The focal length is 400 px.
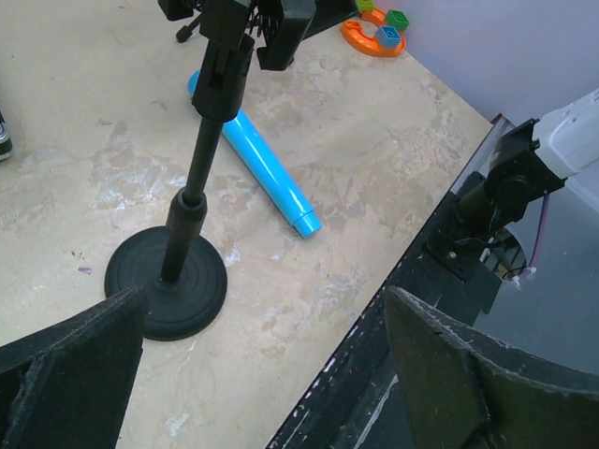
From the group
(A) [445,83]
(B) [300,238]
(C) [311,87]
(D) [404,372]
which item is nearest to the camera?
(D) [404,372]

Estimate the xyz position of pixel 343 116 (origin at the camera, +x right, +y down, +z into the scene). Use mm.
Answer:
(65, -158, 590)

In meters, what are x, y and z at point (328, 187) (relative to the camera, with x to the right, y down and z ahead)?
(0.036, -0.046, 0.509)

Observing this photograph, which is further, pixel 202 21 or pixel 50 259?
pixel 50 259

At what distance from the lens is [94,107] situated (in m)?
0.437

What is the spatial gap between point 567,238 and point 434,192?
9.64 inches

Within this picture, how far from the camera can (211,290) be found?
1.223 feet

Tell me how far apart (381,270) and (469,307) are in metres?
0.119

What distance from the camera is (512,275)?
0.544 m

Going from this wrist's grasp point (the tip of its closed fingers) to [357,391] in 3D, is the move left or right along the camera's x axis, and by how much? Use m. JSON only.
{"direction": "right", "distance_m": 0.069}

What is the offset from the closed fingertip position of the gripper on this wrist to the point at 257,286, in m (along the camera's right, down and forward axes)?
(-0.030, 0.038, 0.259)

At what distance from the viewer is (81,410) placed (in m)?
0.095

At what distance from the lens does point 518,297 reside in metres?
0.531

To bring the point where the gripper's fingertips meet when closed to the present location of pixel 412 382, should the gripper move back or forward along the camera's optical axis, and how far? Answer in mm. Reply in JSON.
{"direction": "back", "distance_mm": 30}

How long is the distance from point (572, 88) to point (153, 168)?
2.186 ft

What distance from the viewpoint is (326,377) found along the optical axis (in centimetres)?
38.4

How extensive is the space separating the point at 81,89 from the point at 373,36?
0.487m

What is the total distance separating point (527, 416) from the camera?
0.064 meters

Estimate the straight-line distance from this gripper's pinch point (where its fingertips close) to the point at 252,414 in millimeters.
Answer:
243

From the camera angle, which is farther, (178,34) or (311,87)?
(311,87)

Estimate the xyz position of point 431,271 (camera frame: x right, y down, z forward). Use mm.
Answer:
(162, 58, 498)

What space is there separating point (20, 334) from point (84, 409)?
274 mm

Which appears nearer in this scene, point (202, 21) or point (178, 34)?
point (202, 21)

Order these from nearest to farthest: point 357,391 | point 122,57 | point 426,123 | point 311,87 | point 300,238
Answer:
point 357,391
point 300,238
point 122,57
point 311,87
point 426,123

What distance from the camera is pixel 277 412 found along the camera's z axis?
1.161 feet

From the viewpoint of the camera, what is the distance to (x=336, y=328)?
0.417 meters

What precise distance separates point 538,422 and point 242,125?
433 mm
